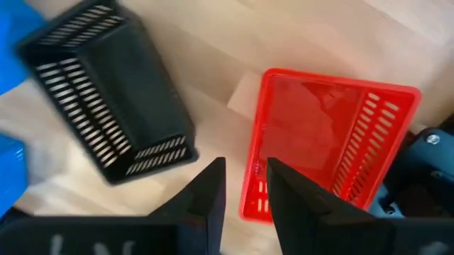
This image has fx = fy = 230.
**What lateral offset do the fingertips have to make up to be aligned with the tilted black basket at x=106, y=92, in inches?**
From here, 5.5 inches to the left.

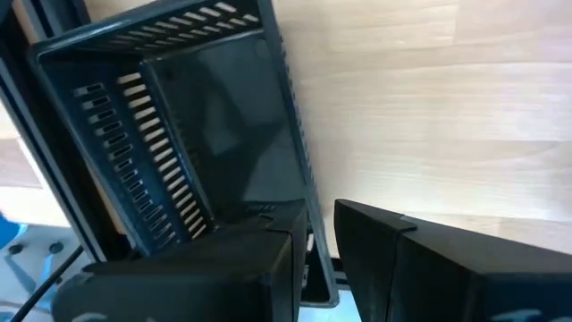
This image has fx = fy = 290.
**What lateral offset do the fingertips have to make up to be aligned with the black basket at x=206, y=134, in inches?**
From here, 2.5 inches to the left.

